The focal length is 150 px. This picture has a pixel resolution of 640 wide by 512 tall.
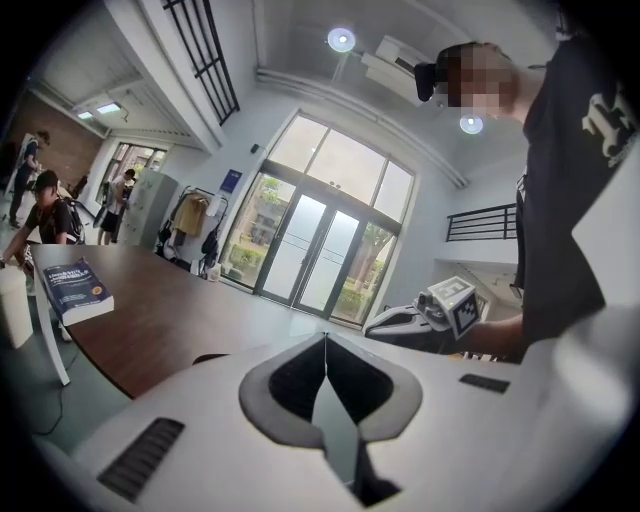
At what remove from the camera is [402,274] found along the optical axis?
3.20m

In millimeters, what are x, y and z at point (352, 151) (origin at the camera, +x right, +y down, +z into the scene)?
(733, -2657, 3284)

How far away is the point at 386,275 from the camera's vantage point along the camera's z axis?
10.878 ft

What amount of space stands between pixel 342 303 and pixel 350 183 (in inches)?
109.35

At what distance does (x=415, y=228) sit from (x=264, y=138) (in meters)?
3.98

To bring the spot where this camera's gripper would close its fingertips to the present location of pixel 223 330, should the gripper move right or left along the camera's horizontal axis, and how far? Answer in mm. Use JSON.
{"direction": "left", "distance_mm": 389}

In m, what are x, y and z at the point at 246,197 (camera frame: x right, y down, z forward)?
(-1.608, -1.264, 2.848)

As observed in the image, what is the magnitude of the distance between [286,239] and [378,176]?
9.020 feet

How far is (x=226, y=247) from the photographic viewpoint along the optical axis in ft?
9.31

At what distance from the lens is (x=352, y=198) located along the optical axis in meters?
3.23

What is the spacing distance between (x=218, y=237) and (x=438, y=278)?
513.9 centimetres

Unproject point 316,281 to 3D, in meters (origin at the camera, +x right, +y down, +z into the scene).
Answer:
(-0.141, 0.511, 3.172)

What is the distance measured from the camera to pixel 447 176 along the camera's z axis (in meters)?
3.25

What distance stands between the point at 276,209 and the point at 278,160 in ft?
3.89

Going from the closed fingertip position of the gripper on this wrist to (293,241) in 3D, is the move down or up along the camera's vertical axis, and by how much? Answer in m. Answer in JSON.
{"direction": "up", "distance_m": 0.386}

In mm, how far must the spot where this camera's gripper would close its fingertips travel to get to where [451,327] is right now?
200

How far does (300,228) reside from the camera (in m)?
3.10

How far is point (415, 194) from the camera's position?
131.09 inches

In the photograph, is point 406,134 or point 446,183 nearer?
point 406,134

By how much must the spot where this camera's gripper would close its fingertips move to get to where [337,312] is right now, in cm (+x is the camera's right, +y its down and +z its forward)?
(31.5, 119.0, 317.0)

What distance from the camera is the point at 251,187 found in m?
2.86

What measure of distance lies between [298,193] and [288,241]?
1.06m

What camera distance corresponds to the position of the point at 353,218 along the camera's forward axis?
3.28 m
